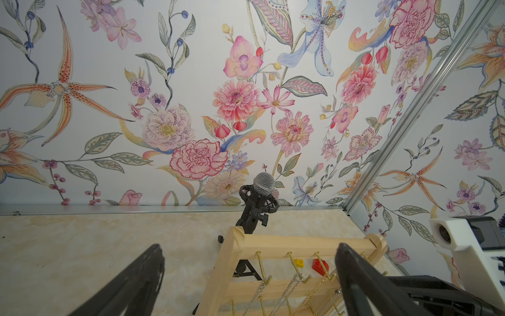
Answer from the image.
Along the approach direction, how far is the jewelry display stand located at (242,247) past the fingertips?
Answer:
0.058 metres
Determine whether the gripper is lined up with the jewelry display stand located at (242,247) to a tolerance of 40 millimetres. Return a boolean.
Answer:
false
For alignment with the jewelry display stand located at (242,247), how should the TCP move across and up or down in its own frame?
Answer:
0.007 metres to the left / 0.072 metres down
